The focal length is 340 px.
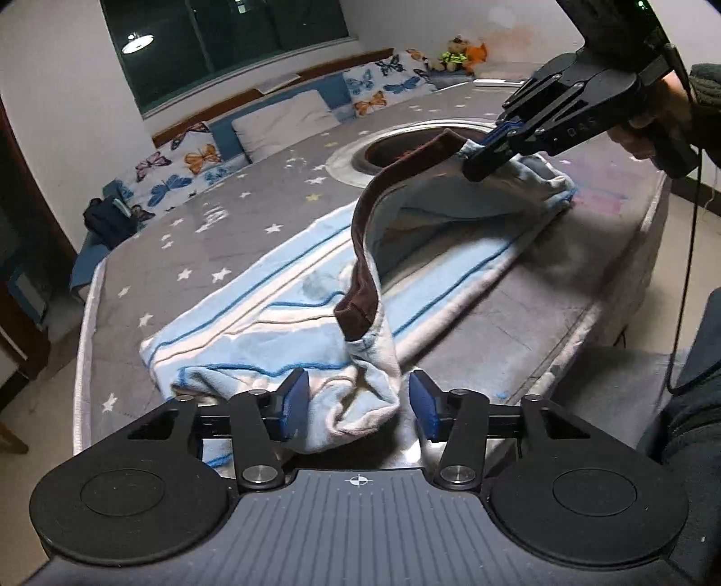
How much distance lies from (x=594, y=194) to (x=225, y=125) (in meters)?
1.93

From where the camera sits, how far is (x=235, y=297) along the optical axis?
0.29m

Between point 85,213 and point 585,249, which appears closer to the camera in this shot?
point 585,249

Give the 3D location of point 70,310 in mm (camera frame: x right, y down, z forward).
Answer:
(-2358, 120, 1984)

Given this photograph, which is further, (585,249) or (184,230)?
(184,230)

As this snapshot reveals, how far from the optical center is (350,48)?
98.43 inches

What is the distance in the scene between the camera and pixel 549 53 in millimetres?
1346

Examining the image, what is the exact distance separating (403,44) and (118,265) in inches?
107.07

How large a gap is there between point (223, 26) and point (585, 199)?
2977 mm

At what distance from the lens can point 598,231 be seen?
24.0cm

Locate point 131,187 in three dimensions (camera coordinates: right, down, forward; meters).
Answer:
(-1.205, -0.575, 1.418)

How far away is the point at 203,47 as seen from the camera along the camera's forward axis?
75.67 inches

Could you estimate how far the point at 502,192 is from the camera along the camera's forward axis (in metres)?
0.24

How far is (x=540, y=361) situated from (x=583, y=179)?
0.26 meters

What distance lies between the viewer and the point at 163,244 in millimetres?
469

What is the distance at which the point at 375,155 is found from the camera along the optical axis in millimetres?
508

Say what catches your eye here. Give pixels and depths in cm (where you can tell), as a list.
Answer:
- bed (225, 225): 44.1 cm
- striped blue garment (280, 311)

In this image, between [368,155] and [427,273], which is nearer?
[427,273]
